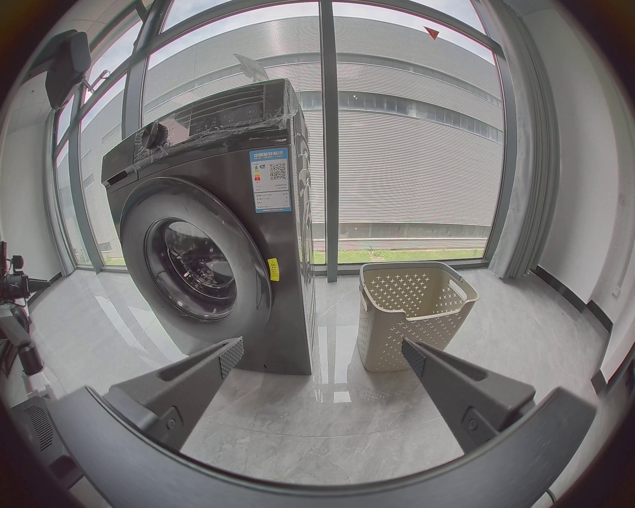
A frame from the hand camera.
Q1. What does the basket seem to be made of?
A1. Beige plastic

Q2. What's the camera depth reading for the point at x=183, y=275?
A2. It's 41.2 cm away.

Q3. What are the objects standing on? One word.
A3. Floor

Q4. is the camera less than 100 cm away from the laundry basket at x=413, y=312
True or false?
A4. true

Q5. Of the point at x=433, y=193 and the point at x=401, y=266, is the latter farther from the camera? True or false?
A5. false

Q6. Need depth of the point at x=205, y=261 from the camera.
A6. It's roughly 38.6 cm from the lens.

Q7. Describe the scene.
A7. A dark front-loading washing machine stands beside a perforated beige basket in a bright room with large windows. Outside is a big grey building with a strip of grass in front of it. Two dark gripper fingers reach in from the bottom of the fisheye view.

